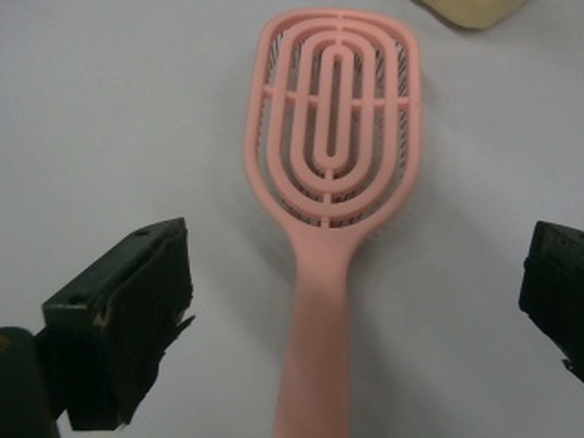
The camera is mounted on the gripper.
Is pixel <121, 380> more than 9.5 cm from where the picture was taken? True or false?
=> False.
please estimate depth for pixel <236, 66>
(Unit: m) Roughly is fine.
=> 0.21
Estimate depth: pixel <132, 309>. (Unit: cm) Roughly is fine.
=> 7
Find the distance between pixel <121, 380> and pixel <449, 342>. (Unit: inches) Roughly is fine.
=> 5
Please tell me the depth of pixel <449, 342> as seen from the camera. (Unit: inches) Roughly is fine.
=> 7
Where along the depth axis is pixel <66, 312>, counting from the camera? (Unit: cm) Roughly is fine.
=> 6
